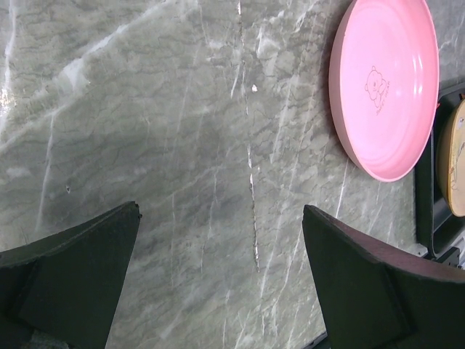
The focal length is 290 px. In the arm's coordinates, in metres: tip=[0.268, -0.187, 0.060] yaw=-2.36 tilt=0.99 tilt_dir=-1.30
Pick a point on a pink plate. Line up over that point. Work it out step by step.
Pink plate: pixel (385, 57)
Where the gripper would land: (178, 198)
Offset right in the image ≈ 0.238 m
Offset up in the image ≈ 0.138 m
Image right, in the arm's axes = (cos(yaw), sin(yaw)) = (cos(-2.36), sin(-2.36)) = (-0.710, -0.704)
Image up, in the arm's axes = (-sin(yaw), cos(yaw)) = (0.704, -0.710)
Move = offset right × image right + offset up × image up = 0.238 × (-0.710, -0.704) + 0.138 × (0.704, -0.710) = (-0.072, -0.266) m
Target = tip + move = (0.268, -0.187) + (-0.072, -0.266) = (0.196, -0.453) m
Distance to move = √((-0.072)² + (-0.266)²) = 0.276 m
Lined up before moving (within 0.02 m)? 0.276 ≥ 0.02, so no
